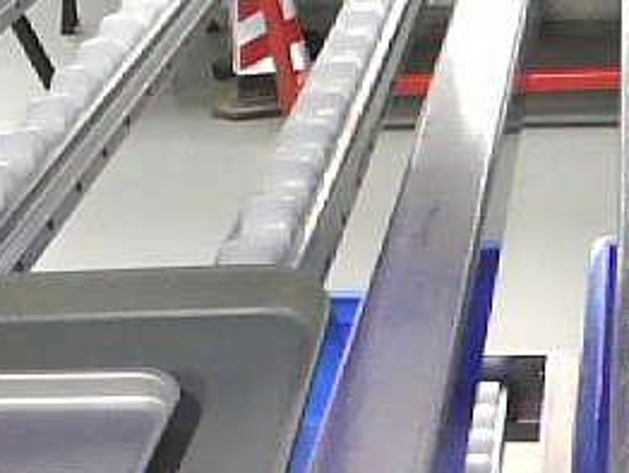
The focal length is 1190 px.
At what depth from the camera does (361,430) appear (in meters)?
0.384

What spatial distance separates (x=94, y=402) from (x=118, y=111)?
12.99 inches

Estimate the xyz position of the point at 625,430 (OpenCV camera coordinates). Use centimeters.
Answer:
(10.7, 6.8, 40.0)

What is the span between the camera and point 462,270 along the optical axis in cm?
44.6

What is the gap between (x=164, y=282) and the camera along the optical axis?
0.460 metres

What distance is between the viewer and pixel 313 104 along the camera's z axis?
2.171 ft

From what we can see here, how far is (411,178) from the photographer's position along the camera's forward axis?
0.512m

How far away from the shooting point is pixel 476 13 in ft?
2.181

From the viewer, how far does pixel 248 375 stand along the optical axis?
0.413 metres

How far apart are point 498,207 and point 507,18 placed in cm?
19.2

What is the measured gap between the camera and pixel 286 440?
15.19 inches

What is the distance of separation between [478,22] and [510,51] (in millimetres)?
46

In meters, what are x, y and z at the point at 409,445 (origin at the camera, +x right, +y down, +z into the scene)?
(0.029, 0.066, 0.371)

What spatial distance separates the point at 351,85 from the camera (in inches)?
26.75

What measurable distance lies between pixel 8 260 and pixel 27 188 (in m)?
0.049

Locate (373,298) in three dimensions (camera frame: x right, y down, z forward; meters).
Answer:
(0.022, 0.023, 0.447)
